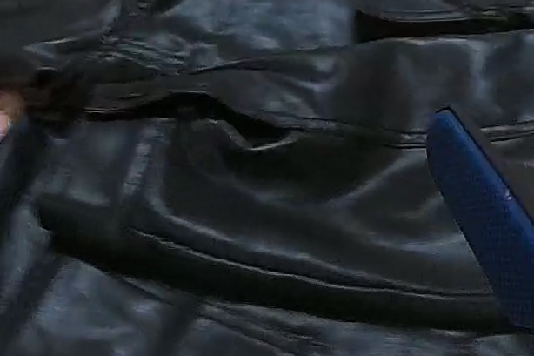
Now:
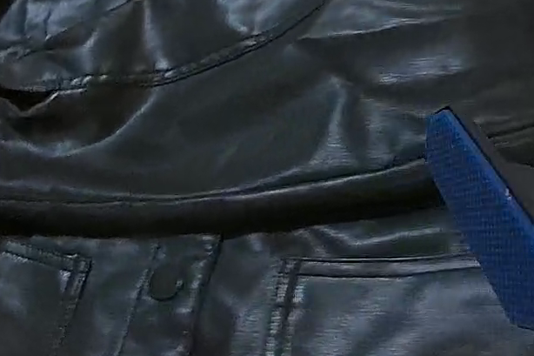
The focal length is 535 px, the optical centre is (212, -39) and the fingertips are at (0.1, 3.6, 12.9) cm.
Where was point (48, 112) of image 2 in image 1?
[280, 154]
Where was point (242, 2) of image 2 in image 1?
[503, 84]
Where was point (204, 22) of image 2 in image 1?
[471, 95]
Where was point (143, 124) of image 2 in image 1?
[391, 193]
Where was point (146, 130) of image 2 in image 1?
[395, 202]
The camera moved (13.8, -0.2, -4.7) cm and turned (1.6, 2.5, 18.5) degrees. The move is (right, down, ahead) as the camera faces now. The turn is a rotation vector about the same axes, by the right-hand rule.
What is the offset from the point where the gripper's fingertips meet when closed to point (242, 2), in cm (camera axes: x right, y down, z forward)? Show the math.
In image 1: (503, 84)
Lens distortion: too large to triangulate
Depth by eye ≈ 28.5 cm
Right of the camera = (x − centre x) × depth ÷ focal length = (242 − 212) × 28.5 ÷ 535 = 1.6 cm
Down from the camera = (y − centre y) × depth ÷ focal length = (2 − (-39)) × 28.5 ÷ 535 = 2.2 cm
Offset = (right, down, depth) − fingertips = (1.6, 2.2, 28.5) − (0.1, 3.6, 12.9) = (1.5, -1.4, 15.6) cm
Would the fingertips close on that exact spot? no
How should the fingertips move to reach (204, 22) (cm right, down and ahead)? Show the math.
In image 1: (471, 95)
Lens distortion: too large to triangulate
Depth by eye ≈ 28.8 cm
Right of the camera = (x − centre x) × depth ÷ focal length = (204 − 212) × 28.8 ÷ 535 = -0.4 cm
Down from the camera = (y − centre y) × depth ÷ focal length = (22 − (-39)) × 28.8 ÷ 535 = 3.3 cm
Offset = (right, down, depth) − fingertips = (-0.4, 3.3, 28.8) − (0.1, 3.6, 12.9) = (-0.5, -0.3, 15.9) cm
Would the fingertips close on that exact spot? no
